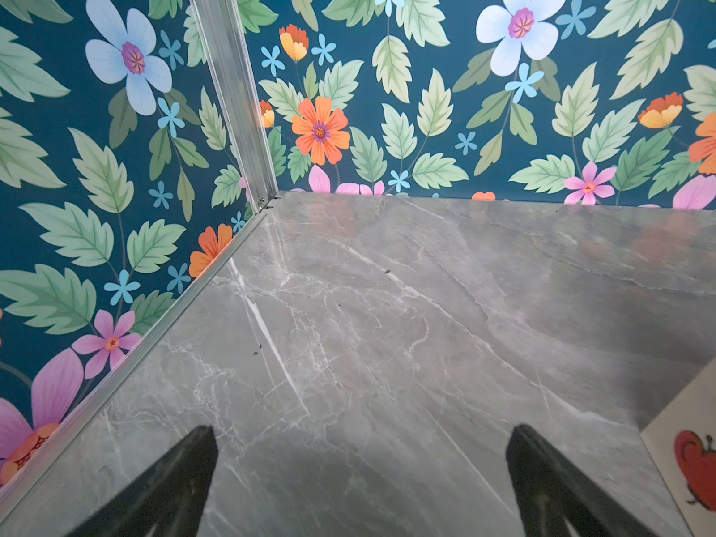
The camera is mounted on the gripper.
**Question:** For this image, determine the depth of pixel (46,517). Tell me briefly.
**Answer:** Depth: 16.6 cm.

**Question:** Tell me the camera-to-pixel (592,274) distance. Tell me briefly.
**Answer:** Close to 27.8 cm.

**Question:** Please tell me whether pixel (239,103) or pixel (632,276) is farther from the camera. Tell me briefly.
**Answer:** Pixel (239,103) is the more distant one.

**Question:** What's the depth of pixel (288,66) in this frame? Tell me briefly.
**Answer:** Estimated at 40.2 cm.

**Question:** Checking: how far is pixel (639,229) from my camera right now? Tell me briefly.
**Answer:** Depth: 32.5 cm.

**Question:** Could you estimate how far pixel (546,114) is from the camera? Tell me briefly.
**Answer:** The camera is 36.5 cm from pixel (546,114).

